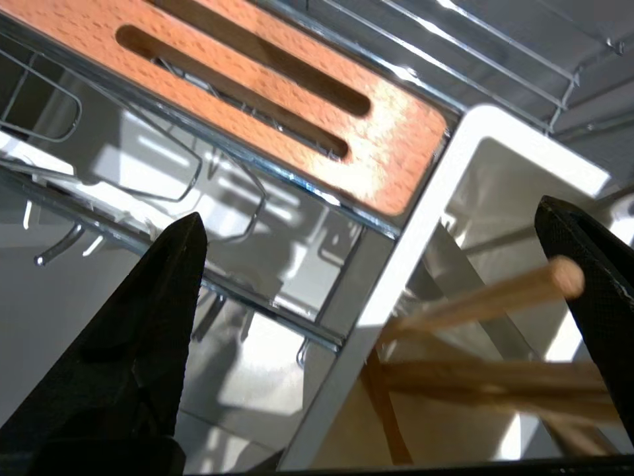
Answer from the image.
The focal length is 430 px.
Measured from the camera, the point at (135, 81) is 14.4cm away.
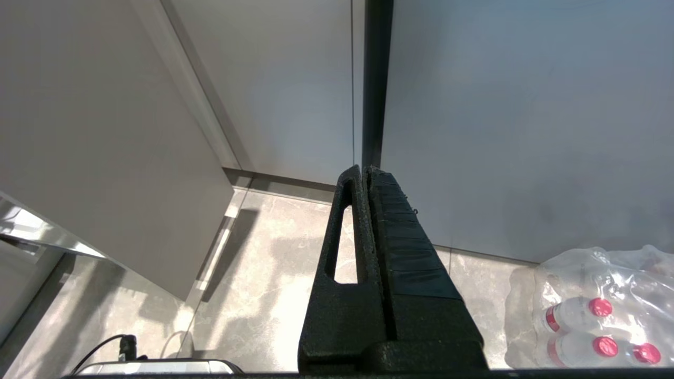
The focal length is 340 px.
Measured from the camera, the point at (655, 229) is 54.2cm away.
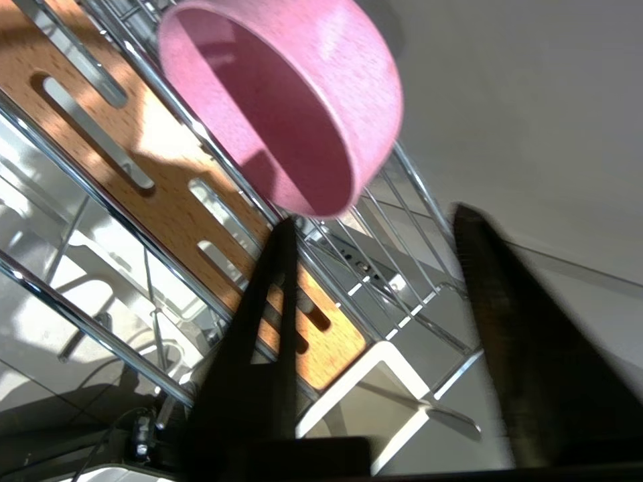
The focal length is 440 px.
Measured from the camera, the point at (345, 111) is 16.1cm away.
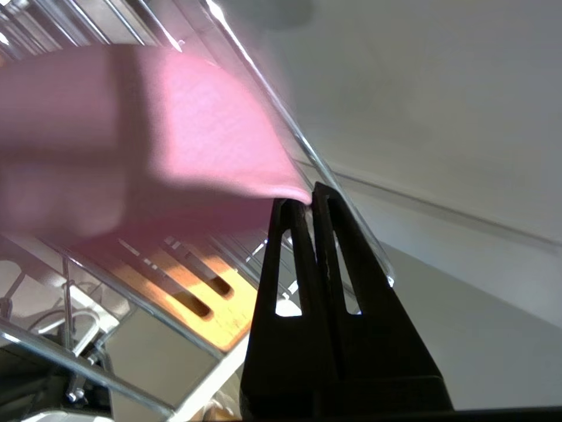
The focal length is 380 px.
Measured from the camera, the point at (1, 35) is 14.2cm away.
